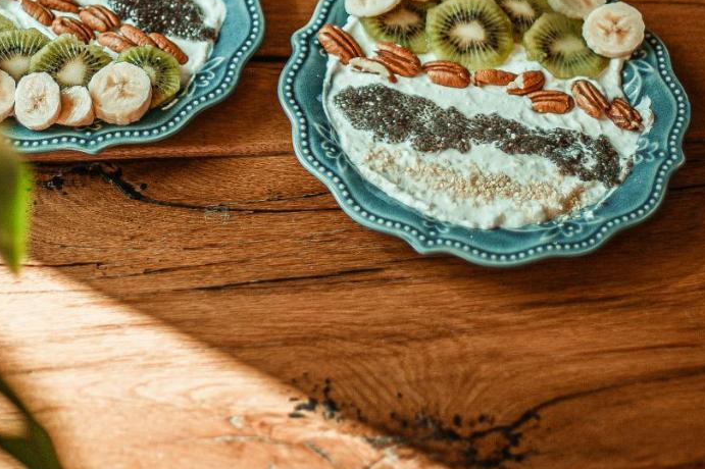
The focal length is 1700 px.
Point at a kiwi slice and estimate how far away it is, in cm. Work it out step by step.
Pixel: (470, 32)
Edges: (427, 17), (512, 45)
Span in the image = √((512 - 427)² + (45 - 17)²) = 89 px
Physical span ≈ 4.6 cm
Distance = focal length · physical span / span in the image = 1700 · 4.6 / 89 = 87.9 cm
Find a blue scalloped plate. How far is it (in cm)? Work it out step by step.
Pixel: (498, 239)
Edges: (294, 138), (666, 180)
Span in the image = √((666 - 294)² + (180 - 138)²) = 374 px
Physical span ≈ 18.1 cm
Distance = focal length · physical span / span in the image = 1700 · 18.1 / 374 = 82.3 cm
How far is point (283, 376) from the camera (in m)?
0.79
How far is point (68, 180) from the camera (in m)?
0.84
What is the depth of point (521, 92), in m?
0.86
